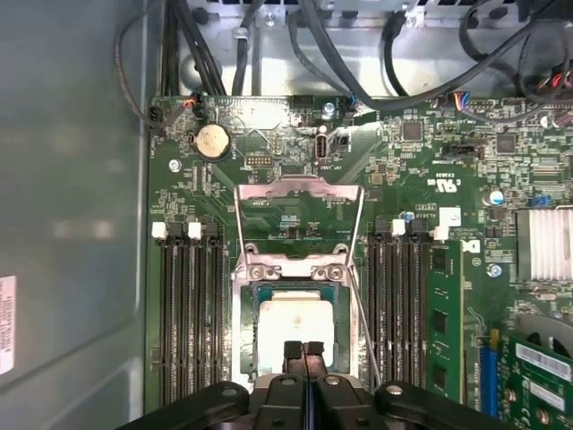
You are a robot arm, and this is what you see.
- From the camera, how far is the spot at pixel <271, 242>? Roughly is fine. Reply in plain English.
- Looking through the camera, the spot at pixel <271, 242> is about 22 centimetres away.
- Check: the spot at pixel <170, 116> nearer than 9 centimetres to camera? Return a boolean.
- false
- How far apart are the spot at pixel <388, 58> and the spot at pixel <170, 116> in real space, point to point? Roughly is fine. Reply in plain English.
- The estimated distance from the spot at pixel <170, 116> to the spot at pixel <388, 58> is 14 centimetres.
- how far is the spot at pixel <522, 275> from the spot at pixel <357, 339> in real life
Roughly is fine. Reply in plain English.
- The distance of the spot at pixel <357, 339> from the spot at pixel <522, 275> is about 11 centimetres.
- how far is it the spot at pixel <312, 172> to the spot at pixel <372, 235>
Roughly is fine. Reply in plain English.
- In the real scene, the spot at pixel <312, 172> and the spot at pixel <372, 235> are separated by 5 centimetres, point to point.
- Camera-to-spot at pixel <312, 172> range? Roughly is fine. Reply in plain English.
- The spot at pixel <312, 172> sits 21 centimetres from the camera.
